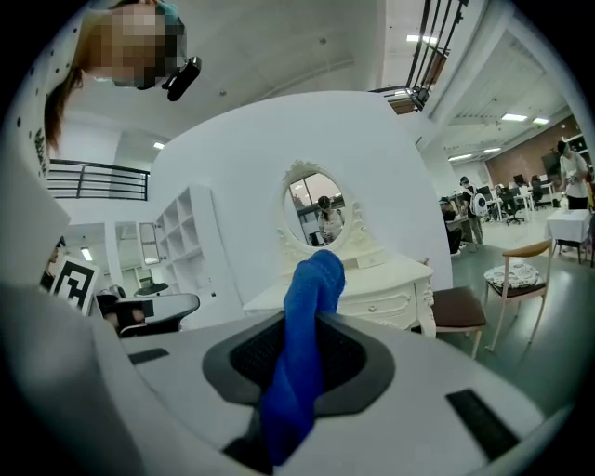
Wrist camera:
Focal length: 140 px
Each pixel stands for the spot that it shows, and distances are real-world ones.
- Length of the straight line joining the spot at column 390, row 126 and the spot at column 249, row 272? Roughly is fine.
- 68 inches
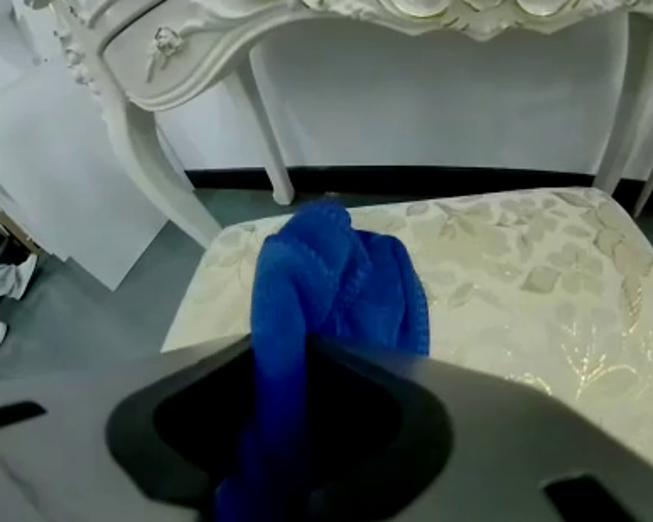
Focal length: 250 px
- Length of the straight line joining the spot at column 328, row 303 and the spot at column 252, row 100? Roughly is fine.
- 25 inches
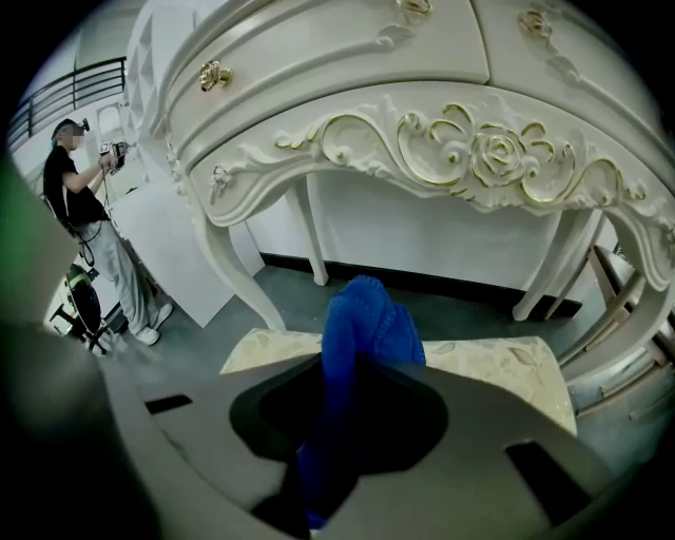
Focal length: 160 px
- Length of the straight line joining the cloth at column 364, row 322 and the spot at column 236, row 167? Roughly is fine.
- 8 inches
